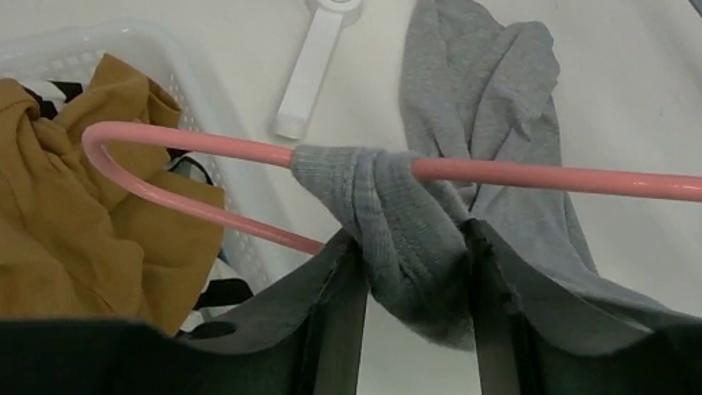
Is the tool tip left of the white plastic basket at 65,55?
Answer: No.
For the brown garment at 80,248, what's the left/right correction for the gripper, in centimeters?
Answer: 19 cm left.
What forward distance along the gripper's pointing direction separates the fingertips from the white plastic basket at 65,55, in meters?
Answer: About 0.23 m.
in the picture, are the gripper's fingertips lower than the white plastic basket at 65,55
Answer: Yes.
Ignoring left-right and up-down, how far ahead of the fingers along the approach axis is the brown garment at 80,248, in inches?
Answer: About 3 in.
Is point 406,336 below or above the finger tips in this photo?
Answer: Below.
